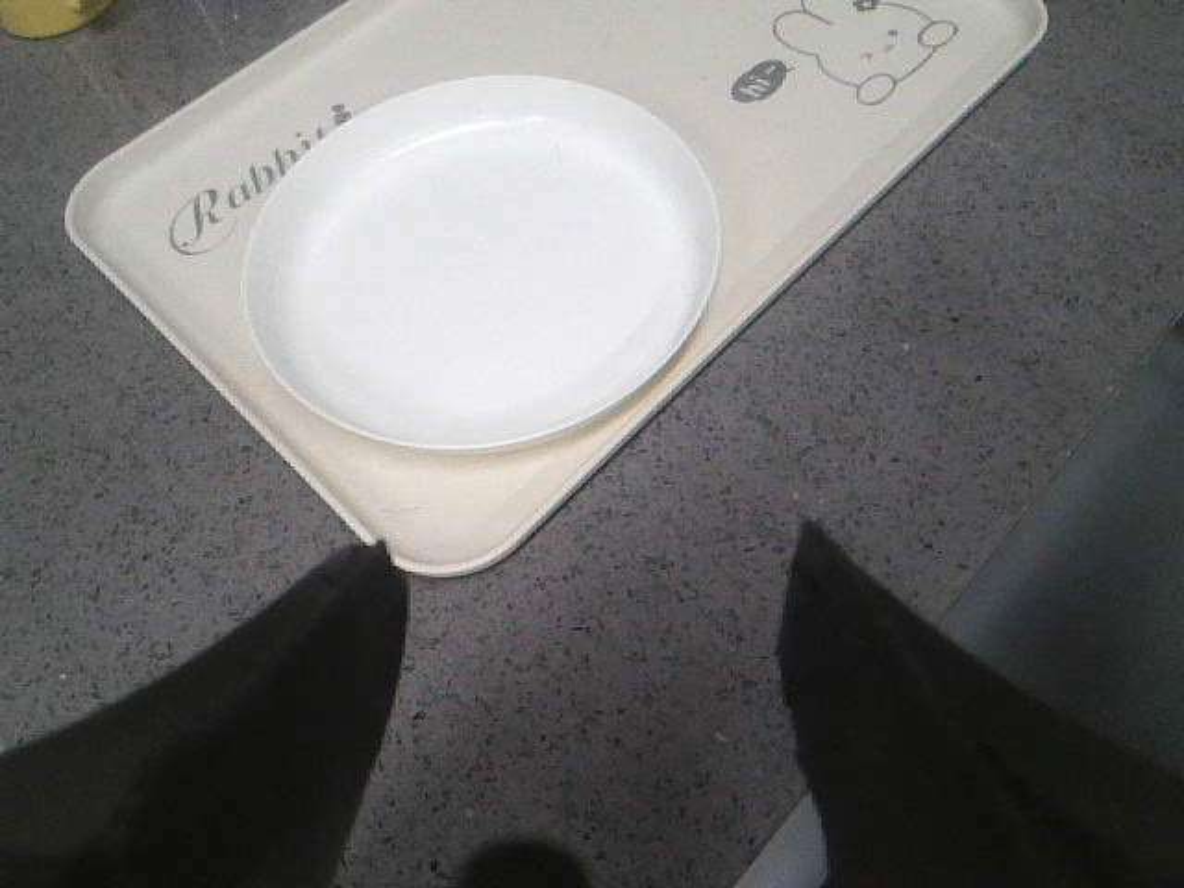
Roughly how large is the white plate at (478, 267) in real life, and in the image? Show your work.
Physical size ≈ 18.2 cm
Edge pixels: (247, 302), (718, 224)
Size in pixels = √((718 - 247)² + (302 - 224)²) = 477 px
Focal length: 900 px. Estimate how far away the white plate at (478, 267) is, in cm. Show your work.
Distance from the camera = focal length × physical size / size in pixels = 900 × 18.2 / 477 = 34.3 cm
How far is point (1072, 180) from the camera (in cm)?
36.5
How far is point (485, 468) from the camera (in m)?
0.319
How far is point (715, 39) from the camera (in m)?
0.423
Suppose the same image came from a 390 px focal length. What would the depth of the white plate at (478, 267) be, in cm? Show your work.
Distance from the camera = focal length × physical size / size in pixels = 390 × 18.2 / 477 = 14.9 cm
